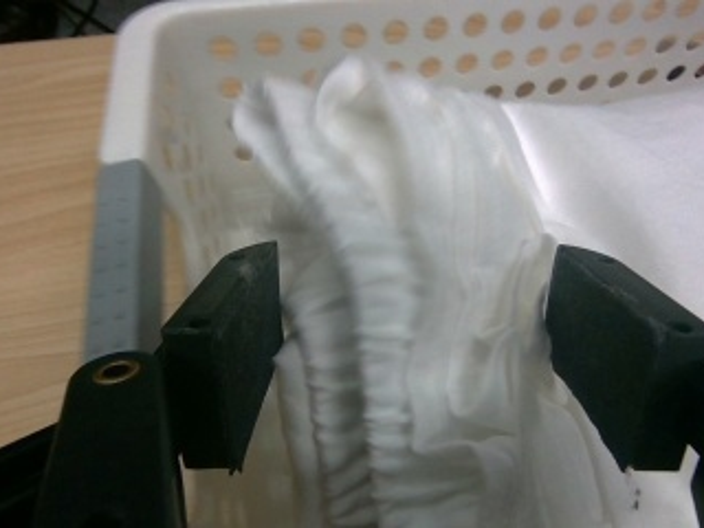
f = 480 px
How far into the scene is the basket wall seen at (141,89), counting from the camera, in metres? Somewhere near 0.131 metres.
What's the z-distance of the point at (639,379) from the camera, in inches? About 2.8 inches from the camera.
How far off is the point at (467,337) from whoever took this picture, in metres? Maybe 0.113 metres.
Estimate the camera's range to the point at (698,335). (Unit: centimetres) Around 6.6 centimetres.
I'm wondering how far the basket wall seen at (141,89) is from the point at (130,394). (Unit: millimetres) My estimate is 98 millimetres.
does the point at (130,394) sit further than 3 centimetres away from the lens yes
